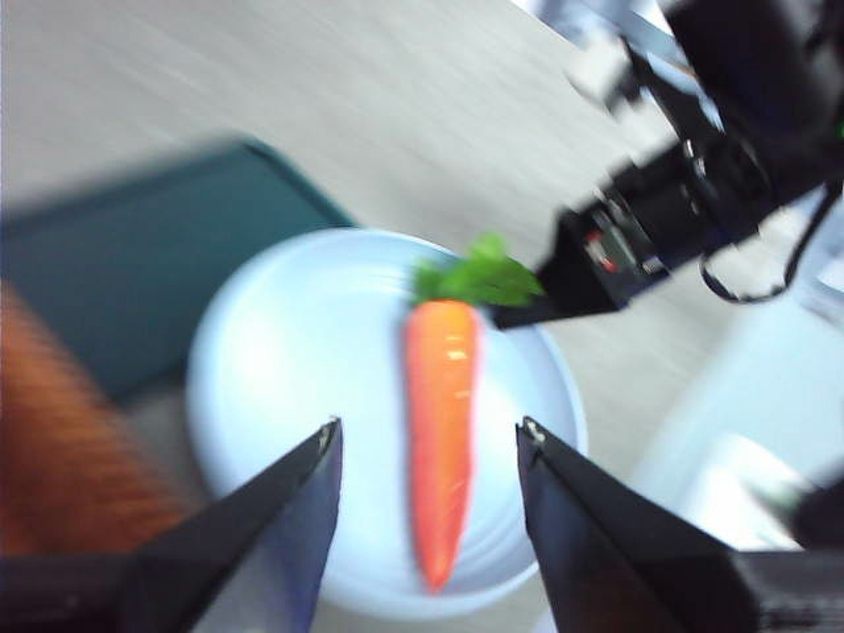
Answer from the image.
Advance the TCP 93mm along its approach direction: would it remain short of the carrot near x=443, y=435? Yes
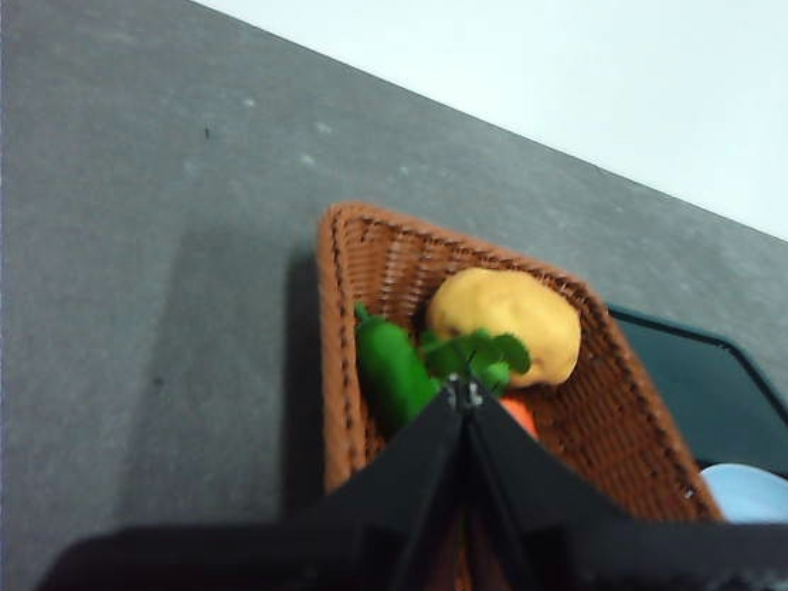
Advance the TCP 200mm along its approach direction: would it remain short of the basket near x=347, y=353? No
